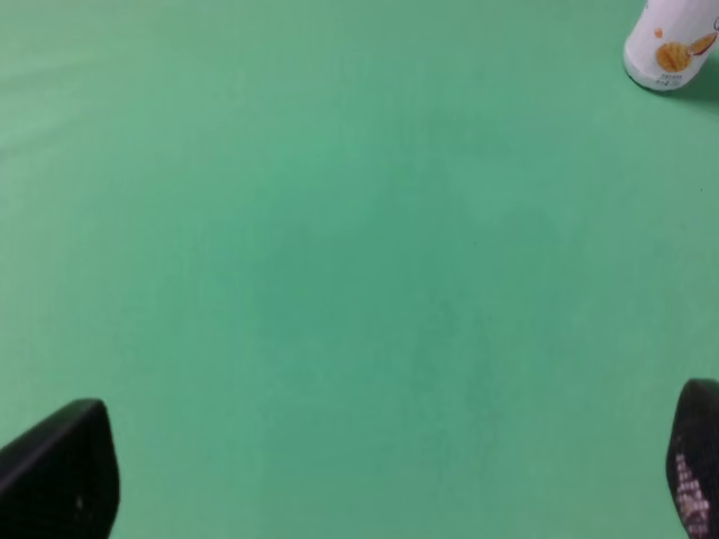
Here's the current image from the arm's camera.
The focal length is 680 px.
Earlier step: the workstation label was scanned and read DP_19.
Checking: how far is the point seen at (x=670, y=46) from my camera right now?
Approx. 16.7 inches.

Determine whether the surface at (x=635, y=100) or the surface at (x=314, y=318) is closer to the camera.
The surface at (x=314, y=318).

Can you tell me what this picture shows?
A mostly bare green surface is seen from above, with part of a white container with orange and brown pictures on it at the top right and dark gripper tips at the lower left and right edges.

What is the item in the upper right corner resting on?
It is resting on the green surface.

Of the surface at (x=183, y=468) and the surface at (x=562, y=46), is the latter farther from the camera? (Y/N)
Y.

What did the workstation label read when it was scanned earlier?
The workstation label read DP_19.

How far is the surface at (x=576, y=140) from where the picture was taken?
Approx. 17.3 inches.

